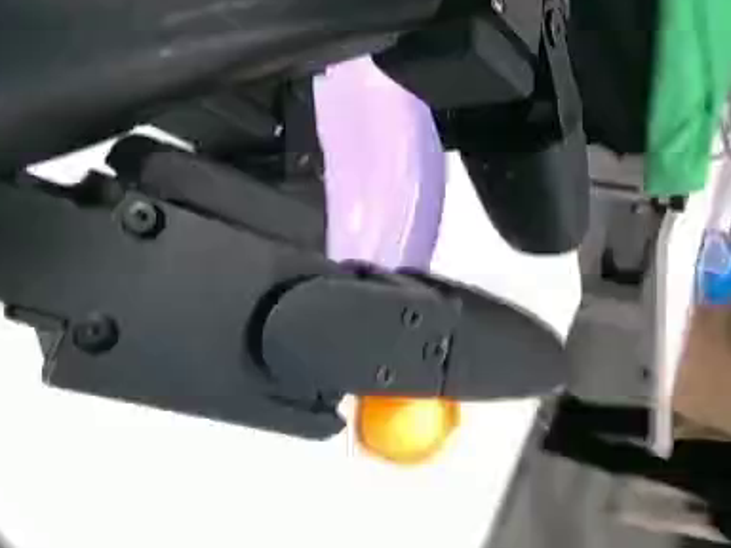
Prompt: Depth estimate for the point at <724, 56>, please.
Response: 89.8 cm

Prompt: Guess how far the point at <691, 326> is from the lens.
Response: 131.9 cm

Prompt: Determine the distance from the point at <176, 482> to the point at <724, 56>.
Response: 85.5 cm

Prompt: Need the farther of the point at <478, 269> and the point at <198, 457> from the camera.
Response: the point at <478, 269>

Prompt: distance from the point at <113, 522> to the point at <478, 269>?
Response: 36.0 cm

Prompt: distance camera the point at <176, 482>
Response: 35.3 cm

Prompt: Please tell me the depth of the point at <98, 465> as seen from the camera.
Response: 31.3 cm

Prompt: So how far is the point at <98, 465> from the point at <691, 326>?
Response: 122.4 cm

